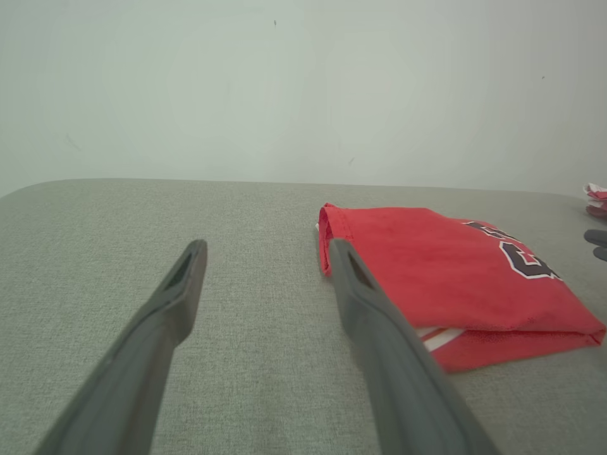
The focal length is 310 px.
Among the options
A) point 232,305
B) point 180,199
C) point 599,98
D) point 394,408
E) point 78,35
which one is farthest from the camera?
point 599,98

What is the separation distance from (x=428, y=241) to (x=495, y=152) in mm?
587

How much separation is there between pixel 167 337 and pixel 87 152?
69.7 cm

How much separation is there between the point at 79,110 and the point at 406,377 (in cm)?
72.8

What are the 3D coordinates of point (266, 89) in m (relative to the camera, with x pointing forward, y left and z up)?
(0.607, 0.073, 0.271)

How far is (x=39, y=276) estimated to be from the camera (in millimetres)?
252

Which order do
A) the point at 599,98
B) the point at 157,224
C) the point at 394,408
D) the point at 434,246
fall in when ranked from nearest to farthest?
the point at 394,408 → the point at 434,246 → the point at 157,224 → the point at 599,98

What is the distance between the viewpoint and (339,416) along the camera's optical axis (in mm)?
196

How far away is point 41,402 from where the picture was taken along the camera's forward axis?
16.6 cm

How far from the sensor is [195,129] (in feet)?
2.017

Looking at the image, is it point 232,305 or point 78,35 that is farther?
point 78,35

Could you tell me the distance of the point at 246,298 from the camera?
0.259 metres

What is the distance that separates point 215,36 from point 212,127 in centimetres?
16.0

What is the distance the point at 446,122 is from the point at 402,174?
0.446ft

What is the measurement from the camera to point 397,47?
0.615m

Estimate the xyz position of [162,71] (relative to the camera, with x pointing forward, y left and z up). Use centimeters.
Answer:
(55.9, 26.7, 29.8)

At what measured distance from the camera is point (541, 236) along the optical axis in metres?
0.428

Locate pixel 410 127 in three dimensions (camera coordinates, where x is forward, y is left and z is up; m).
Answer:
(0.692, -0.226, 0.212)

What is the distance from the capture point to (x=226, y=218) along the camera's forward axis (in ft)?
1.202

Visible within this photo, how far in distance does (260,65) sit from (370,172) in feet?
1.072

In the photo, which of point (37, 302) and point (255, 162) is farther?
point (255, 162)

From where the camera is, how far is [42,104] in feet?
1.776

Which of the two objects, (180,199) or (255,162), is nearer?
(180,199)
